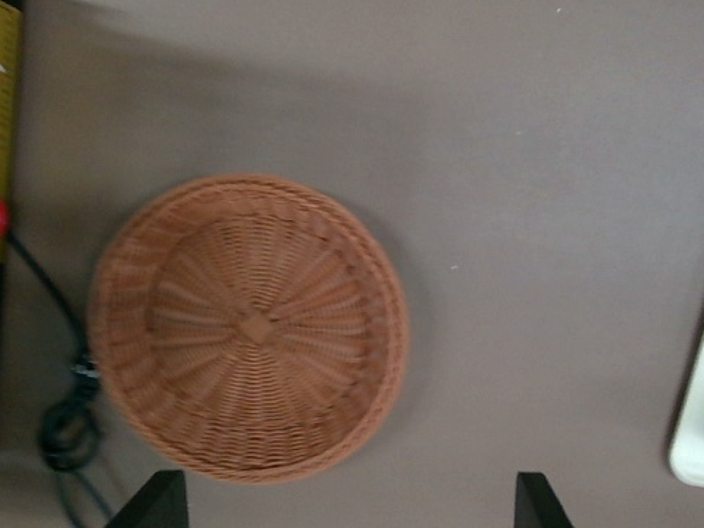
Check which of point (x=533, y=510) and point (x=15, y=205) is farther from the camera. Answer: Farther: point (x=15, y=205)
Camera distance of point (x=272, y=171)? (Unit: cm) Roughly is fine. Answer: I'd say 55 centimeters.
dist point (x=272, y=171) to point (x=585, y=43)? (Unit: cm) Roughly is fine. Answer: Looks like 32 centimeters.
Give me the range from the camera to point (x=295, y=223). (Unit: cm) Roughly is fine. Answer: 54 centimeters, roughly.
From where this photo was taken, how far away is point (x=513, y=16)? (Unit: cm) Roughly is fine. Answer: Roughly 52 centimeters from the viewpoint.
